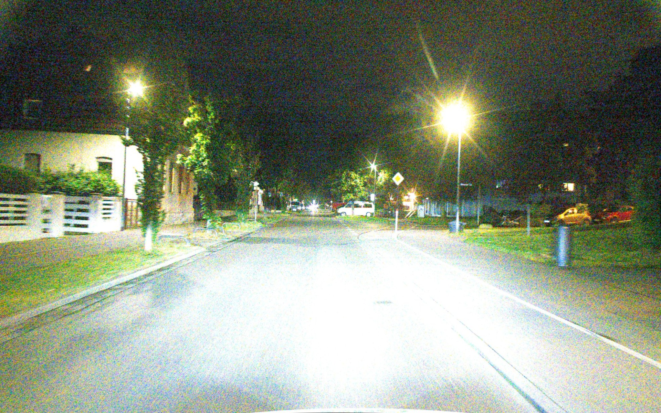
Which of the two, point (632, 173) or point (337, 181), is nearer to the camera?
point (632, 173)

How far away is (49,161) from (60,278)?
837 inches

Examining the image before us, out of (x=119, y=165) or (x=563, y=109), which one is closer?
(x=119, y=165)

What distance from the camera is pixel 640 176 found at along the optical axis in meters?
17.6

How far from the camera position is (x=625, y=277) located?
1271 cm

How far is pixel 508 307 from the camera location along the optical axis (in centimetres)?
846

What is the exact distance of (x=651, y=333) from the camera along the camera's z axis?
680cm

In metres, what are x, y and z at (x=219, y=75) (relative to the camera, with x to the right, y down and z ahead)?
(-4.95, -5.17, 23.70)

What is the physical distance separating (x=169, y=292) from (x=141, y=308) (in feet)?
4.77

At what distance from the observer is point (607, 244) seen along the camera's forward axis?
2105cm

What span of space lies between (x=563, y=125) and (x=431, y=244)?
32417mm

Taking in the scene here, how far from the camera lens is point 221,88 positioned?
24131 mm

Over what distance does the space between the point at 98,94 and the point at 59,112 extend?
2.18 meters

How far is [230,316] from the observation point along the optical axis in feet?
25.3

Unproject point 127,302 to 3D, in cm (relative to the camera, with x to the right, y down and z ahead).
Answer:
(-320, 145, 853)

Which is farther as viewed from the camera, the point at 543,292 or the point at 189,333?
the point at 543,292

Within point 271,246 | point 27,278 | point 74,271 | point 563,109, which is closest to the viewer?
point 27,278

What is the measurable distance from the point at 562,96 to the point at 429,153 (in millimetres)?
13153

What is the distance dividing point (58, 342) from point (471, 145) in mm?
45232

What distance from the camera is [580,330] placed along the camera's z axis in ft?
22.5

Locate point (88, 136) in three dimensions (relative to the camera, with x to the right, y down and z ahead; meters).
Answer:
(-12.89, -3.32, 28.94)

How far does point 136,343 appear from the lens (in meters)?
6.12

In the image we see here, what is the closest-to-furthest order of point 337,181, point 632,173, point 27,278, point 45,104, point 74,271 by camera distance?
point 27,278
point 74,271
point 632,173
point 45,104
point 337,181
